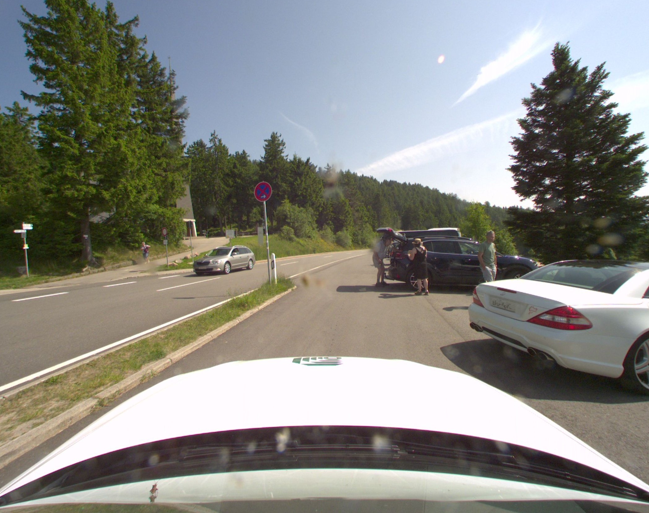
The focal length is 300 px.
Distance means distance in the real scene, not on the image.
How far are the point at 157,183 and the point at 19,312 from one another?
2093 centimetres

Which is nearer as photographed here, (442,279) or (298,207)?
(442,279)

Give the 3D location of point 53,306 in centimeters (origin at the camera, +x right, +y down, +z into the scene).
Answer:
(-710, 128, 762)

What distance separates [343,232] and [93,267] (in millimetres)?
56509

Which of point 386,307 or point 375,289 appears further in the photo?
point 375,289

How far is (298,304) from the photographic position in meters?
7.47

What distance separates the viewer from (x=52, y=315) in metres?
6.62

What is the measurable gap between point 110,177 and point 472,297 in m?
24.5

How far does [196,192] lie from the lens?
63.8 meters

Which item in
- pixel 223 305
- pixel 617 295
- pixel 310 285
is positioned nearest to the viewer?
pixel 617 295

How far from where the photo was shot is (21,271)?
672 inches

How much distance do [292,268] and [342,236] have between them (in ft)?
182

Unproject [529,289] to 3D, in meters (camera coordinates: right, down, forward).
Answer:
(2.44, 0.38, 3.74)

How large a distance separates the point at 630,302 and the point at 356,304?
4.82m

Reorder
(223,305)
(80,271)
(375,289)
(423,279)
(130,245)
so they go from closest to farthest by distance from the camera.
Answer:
1. (223,305)
2. (423,279)
3. (375,289)
4. (80,271)
5. (130,245)

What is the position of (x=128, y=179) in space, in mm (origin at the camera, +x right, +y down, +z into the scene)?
(-13922, -5369, 20446)

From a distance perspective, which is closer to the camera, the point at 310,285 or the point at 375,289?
the point at 375,289

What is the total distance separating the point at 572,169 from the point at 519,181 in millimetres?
2267

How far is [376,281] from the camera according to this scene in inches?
407

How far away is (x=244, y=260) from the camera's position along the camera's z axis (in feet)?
56.7

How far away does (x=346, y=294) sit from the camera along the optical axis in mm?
8694

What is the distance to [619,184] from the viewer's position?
13.5 metres

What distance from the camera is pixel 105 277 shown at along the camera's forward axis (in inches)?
716
